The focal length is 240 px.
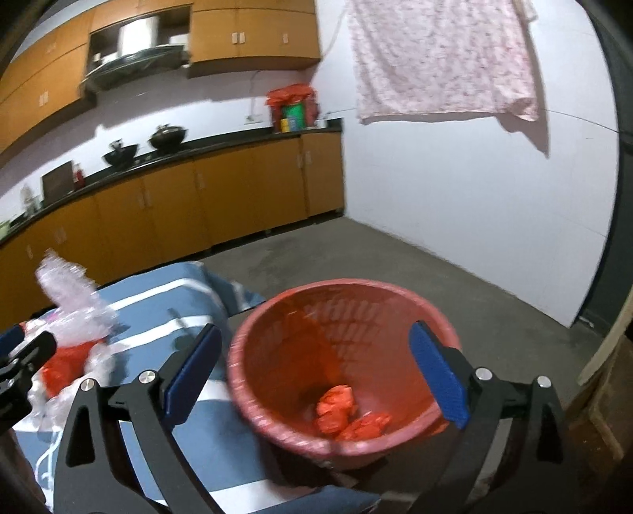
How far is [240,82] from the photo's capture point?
168.4 cm

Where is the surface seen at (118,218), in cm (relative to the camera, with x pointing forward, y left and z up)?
(119.6, 130.2, 26.0)

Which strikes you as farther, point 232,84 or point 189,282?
point 232,84

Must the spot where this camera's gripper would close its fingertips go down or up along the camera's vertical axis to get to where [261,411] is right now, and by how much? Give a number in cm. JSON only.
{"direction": "down", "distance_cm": 10.8}

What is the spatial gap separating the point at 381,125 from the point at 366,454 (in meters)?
1.661

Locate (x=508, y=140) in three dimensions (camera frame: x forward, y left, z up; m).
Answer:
(0.741, -0.857, 0.525)

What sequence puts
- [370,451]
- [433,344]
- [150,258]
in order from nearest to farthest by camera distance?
1. [433,344]
2. [370,451]
3. [150,258]

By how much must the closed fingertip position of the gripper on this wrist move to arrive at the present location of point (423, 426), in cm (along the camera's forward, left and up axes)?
(3.4, -9.3, -11.3)

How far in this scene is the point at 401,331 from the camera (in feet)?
1.153

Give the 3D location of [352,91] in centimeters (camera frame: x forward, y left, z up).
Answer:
(148.6, -26.1, 122.1)

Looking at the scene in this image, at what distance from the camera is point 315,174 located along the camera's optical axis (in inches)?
71.61

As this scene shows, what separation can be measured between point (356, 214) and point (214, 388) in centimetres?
187.9

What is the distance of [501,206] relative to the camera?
0.903 meters

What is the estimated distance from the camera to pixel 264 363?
0.315 m

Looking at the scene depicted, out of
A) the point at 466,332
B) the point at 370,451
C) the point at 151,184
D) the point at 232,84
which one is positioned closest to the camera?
the point at 370,451

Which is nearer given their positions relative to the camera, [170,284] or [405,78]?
[170,284]

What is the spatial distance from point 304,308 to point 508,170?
3.597ft

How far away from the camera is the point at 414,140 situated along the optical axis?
1.228 metres

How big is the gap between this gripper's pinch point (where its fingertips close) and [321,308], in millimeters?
268

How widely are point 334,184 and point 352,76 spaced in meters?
0.903

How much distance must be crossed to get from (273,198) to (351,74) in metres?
1.125

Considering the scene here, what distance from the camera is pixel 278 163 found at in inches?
64.77

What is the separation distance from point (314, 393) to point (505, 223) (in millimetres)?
1119

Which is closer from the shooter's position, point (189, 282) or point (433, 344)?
point (433, 344)

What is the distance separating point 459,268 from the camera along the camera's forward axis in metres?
1.238

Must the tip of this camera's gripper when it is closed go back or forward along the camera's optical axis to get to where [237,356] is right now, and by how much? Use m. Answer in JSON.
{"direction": "forward", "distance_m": 0.126}

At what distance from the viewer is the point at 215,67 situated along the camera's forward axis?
1.390 meters
